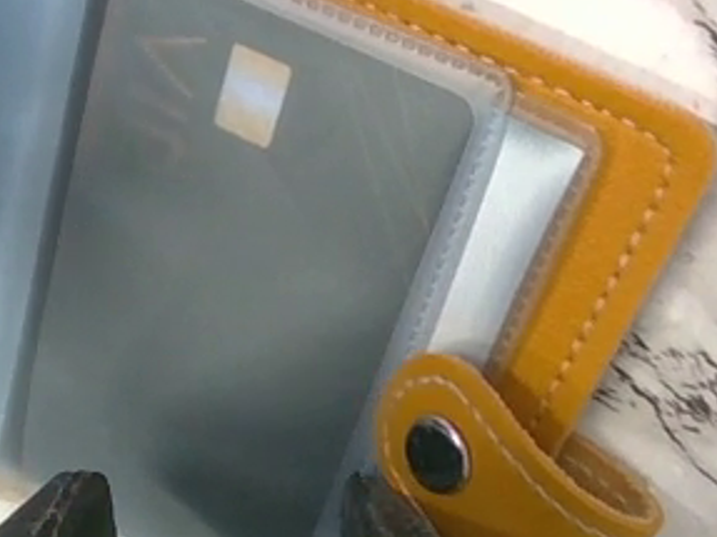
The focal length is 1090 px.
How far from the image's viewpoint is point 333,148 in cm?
13.8

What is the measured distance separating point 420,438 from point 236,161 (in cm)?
4.4

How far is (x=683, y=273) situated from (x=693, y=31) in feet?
0.09

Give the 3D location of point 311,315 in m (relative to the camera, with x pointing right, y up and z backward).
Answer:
(-0.007, -0.006, -0.144)

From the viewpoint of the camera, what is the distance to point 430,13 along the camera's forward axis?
0.428 ft

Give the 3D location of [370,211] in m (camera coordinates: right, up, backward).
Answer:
(0.001, 0.007, -0.138)

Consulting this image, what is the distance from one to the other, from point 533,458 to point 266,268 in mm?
44

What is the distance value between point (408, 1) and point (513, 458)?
55 mm

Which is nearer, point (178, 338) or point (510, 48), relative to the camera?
point (510, 48)

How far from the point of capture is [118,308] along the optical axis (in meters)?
0.16

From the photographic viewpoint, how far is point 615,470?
13.8 centimetres

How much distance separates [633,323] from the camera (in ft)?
0.43

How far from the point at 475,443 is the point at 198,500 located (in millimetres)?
51

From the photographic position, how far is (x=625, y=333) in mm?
133

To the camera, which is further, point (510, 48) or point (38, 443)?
point (38, 443)

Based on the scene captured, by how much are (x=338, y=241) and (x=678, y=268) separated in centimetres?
4.1

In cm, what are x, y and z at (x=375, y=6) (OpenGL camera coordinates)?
(0.2, 3.1, -13.3)

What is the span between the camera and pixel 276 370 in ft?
0.49

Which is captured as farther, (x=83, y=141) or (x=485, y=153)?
(x=83, y=141)

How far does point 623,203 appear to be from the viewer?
0.13 meters

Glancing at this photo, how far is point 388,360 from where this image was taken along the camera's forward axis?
141 mm
